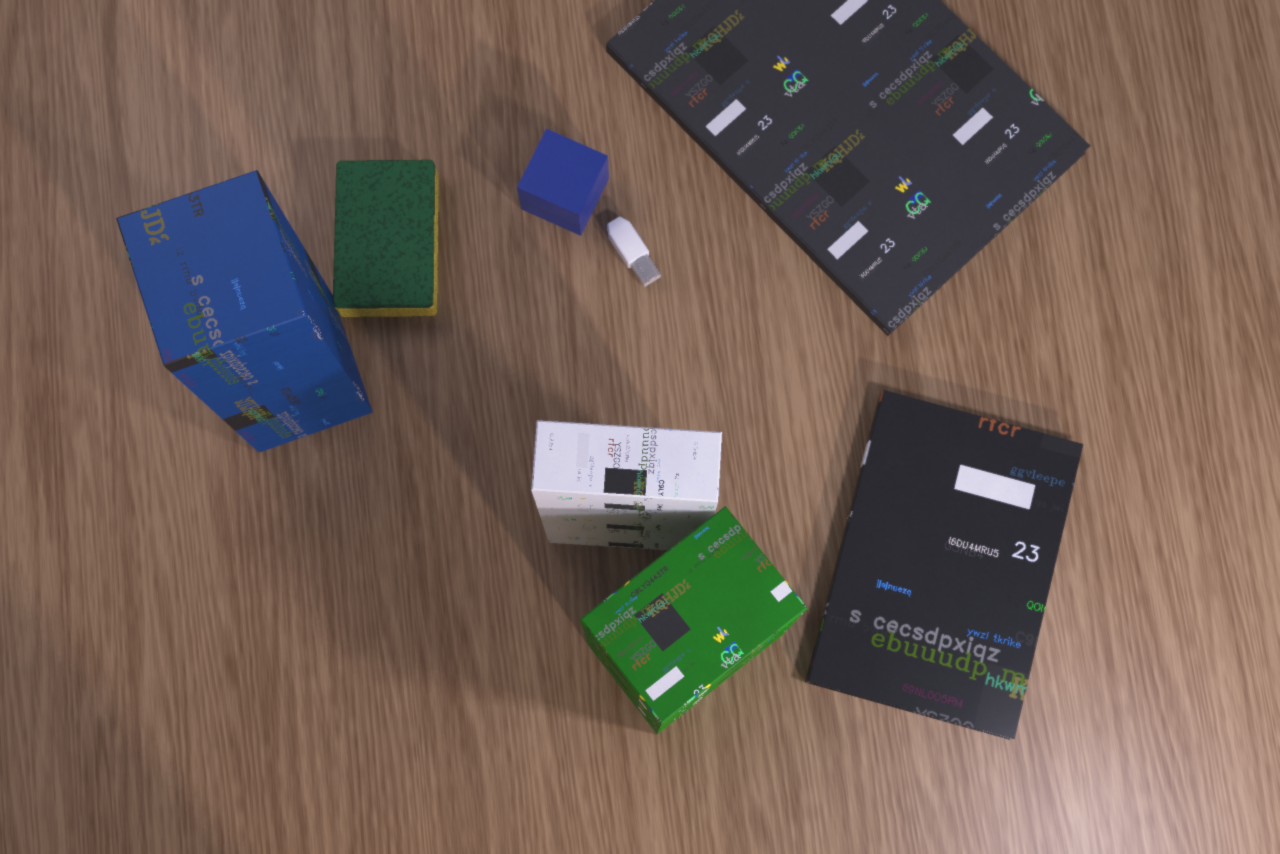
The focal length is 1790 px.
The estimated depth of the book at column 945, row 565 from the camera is 101.9 centimetres.
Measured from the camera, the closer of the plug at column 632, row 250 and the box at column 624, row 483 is the box.
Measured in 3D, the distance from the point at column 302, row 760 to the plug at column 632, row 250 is 35.1 centimetres.
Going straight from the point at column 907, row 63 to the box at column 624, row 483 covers 37.5 centimetres.
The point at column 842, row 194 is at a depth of 106.4 centimetres.
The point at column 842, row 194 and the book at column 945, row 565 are 22.9 centimetres apart.
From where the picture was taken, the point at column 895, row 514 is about 102.5 centimetres away.
